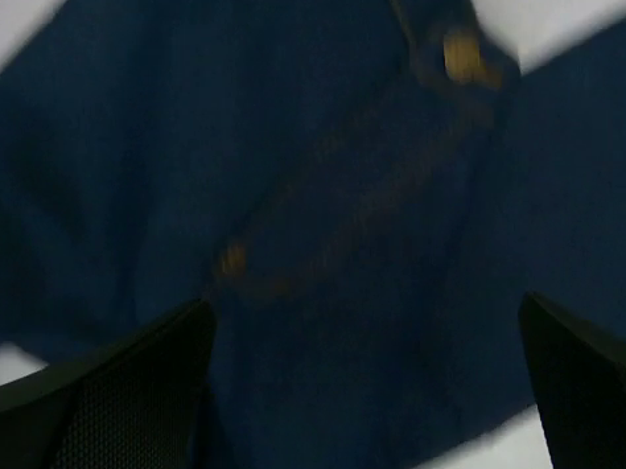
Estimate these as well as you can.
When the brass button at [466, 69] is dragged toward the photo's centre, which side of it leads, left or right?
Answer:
left
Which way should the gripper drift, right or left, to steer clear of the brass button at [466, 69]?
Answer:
left
